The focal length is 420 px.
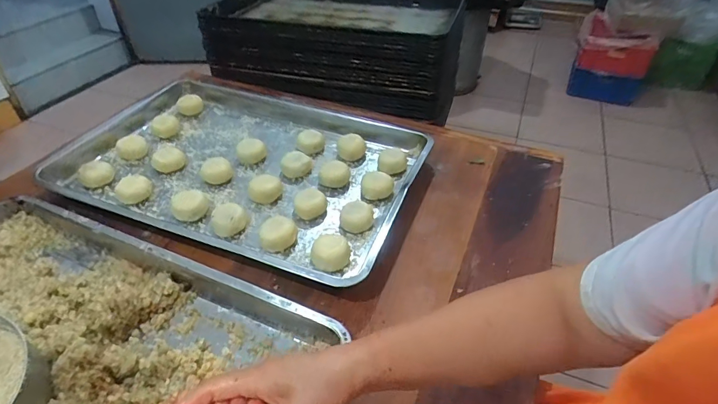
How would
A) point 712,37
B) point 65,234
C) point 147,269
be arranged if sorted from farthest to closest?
point 712,37, point 65,234, point 147,269

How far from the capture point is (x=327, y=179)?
0.722 metres

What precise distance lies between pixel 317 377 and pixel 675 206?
77.76 inches

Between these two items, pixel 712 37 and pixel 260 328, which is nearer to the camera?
pixel 260 328

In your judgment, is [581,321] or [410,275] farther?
[410,275]

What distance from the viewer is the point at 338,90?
1.012 m

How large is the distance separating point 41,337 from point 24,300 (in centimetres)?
7.1

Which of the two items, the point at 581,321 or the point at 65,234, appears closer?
the point at 581,321

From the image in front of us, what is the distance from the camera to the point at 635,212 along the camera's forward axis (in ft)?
5.895

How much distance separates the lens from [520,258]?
603mm

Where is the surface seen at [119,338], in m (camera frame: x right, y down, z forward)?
(-0.289, 0.165, 0.502)

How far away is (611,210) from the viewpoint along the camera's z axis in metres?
1.810

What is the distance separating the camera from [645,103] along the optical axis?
198.2 centimetres

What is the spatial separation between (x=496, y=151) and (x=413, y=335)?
0.529 metres

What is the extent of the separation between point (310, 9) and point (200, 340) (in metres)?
0.972

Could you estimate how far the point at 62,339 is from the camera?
445mm

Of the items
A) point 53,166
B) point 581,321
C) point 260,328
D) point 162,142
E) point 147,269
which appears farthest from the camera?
point 162,142

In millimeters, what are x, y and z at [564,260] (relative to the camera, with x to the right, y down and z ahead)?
(896, 252, 1813)

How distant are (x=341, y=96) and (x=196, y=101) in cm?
33.7

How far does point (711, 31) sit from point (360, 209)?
1.972 metres

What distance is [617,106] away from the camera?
207.3cm

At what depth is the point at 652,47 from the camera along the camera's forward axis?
1.798 metres

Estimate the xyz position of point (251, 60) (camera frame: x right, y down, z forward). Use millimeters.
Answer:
(-268, -355, 1044)
